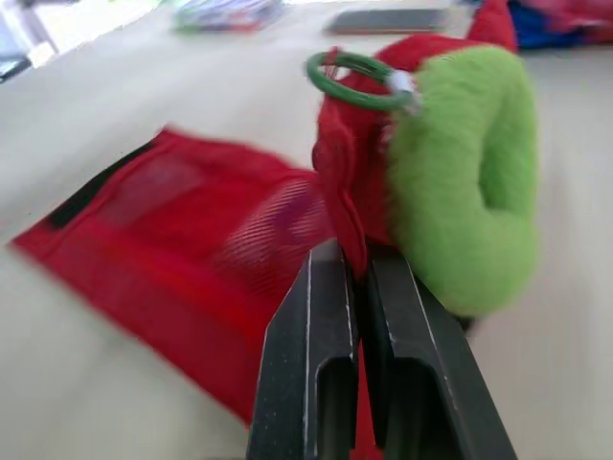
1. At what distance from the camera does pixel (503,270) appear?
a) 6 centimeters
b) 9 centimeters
b)
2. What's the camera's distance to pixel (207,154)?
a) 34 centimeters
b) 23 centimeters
a)
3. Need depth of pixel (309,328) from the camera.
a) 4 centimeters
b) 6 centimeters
b)
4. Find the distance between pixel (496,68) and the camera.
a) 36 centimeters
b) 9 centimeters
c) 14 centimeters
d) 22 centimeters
b)
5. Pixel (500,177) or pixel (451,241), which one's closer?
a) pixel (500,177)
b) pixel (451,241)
b)
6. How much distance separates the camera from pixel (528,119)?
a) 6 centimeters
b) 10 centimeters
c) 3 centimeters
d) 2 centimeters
b)
